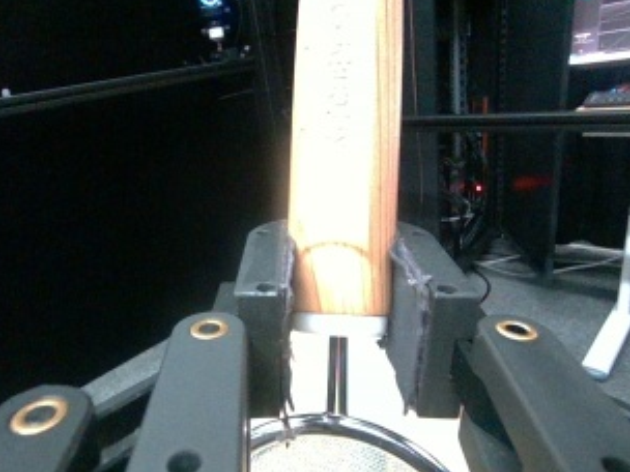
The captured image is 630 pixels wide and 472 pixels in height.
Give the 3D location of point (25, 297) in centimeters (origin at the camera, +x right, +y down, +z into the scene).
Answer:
(-71.9, 15.2, 107.7)

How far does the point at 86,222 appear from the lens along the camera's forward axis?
1165 mm

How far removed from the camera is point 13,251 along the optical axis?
1.039 metres

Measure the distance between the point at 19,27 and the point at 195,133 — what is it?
1.720 feet

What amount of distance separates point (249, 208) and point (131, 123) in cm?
53.2

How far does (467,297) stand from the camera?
0.252 ft

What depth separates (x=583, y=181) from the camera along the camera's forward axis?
6.253 ft

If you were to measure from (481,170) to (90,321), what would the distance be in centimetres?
167.8

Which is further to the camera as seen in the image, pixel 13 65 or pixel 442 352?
pixel 13 65

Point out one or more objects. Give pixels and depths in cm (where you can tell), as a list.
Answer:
- handle (347, 148): 10.0 cm
- mesh ring (340, 452)

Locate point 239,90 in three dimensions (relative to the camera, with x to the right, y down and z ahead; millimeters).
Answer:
(-251, -482, 1478)

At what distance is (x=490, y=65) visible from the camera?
1737 millimetres

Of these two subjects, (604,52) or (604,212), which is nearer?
(604,52)

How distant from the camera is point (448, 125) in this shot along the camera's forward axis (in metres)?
1.142

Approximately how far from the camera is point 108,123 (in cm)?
115.7

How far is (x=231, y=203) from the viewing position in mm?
1547

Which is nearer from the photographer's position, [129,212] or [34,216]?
[34,216]

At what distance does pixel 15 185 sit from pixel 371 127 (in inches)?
45.89
